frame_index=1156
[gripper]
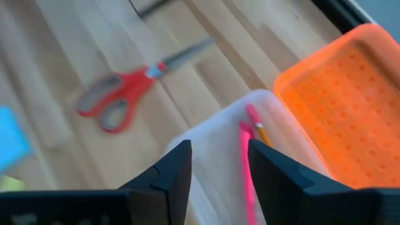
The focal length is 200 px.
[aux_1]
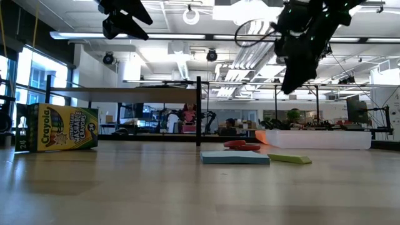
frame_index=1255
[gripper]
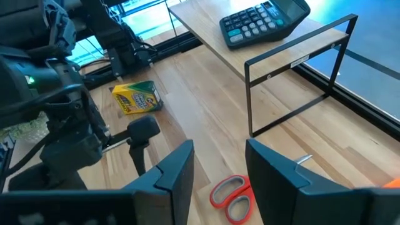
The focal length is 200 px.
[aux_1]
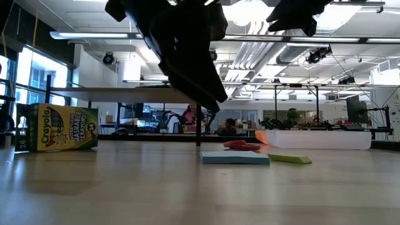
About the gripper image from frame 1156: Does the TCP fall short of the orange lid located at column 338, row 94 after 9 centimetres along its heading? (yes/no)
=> Yes
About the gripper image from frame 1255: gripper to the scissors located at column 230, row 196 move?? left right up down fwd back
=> Expressed in the hand's own frame, the displacement to the scissors located at column 230, row 196 is 3.1 centimetres right, 19.0 centimetres down and 16.7 centimetres forward.
